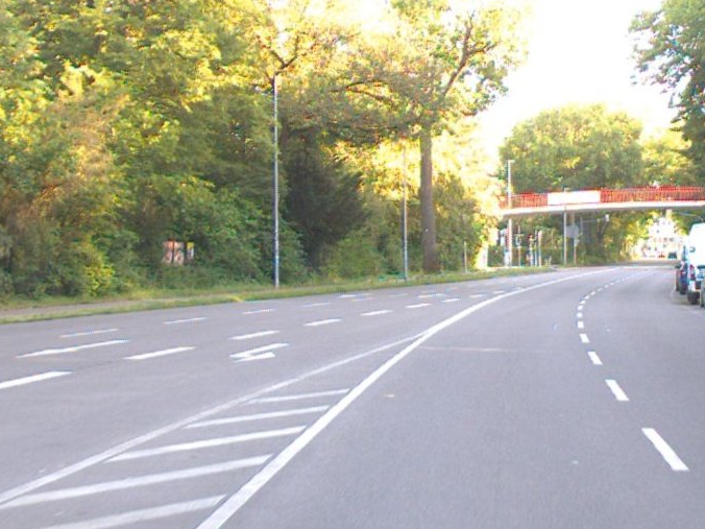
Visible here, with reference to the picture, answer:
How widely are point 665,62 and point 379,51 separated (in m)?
12.6

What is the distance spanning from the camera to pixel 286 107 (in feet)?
234

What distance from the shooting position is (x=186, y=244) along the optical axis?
209 feet

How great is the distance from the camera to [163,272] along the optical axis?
60095 millimetres

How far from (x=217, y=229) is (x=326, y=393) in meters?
45.8

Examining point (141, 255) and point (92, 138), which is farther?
point (141, 255)

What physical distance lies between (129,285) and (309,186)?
25.6 meters

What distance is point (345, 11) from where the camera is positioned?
7256 cm

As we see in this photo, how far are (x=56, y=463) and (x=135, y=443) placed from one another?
1.34 meters

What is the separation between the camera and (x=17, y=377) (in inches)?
865

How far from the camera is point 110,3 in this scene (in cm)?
5633

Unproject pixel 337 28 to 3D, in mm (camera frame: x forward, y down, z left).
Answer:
(69916, -9279, 622)

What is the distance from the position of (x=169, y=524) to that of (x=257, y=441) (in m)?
4.41

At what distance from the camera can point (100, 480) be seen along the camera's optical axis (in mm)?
12148

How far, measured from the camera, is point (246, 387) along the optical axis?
2006 cm

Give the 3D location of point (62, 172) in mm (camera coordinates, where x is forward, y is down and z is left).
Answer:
(44183, -2237, 7408)

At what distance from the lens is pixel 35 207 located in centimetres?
4883

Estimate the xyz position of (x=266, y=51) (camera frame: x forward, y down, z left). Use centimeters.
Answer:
(7288, -869, 364)

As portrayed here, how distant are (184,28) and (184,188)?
5451mm

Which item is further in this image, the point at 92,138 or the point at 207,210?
the point at 207,210
